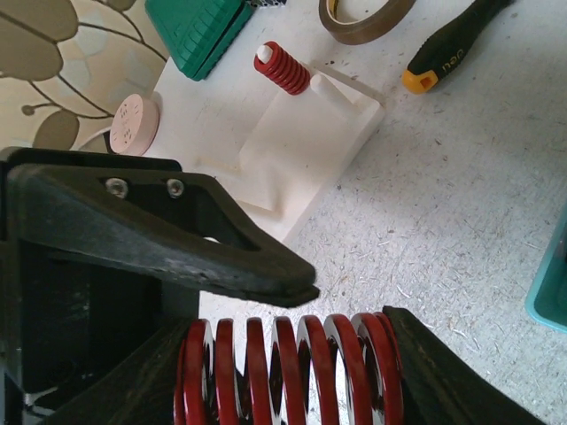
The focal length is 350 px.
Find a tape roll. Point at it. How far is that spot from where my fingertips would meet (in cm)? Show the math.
Where the fingertips would meet: at (284, 329), depth ~ 9.6 cm
Tape roll: at (370, 28), depth ~ 31.1 cm
Ahead = object depth - fingertip depth = 31.1 - 9.6 = 21.5 cm
Right of the fingertips ~ 8.1 cm
Down from the fingertips ~ -19.9 cm
Straight-line distance = sqrt(ahead**2 + right**2 + down**2) = sqrt(21.5**2 + 8.1**2 + (-19.9)**2) = 30.4 cm
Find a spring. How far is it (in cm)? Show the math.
Location: (275, 64)
Edge pixels: (273, 80), (291, 57)
Apparent size = sqrt((291 - 273)**2 + (80 - 57)**2) = 29 px
Real size ~ 2.6 cm
Depth = focal length * real size / apparent size = 350 * 2.6 / 29 = 31.4 cm
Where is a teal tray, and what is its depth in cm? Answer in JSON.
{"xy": [546, 301], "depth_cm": 16.8}
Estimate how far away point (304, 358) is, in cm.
9.1
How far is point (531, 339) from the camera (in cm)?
20.8
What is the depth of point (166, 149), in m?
0.503
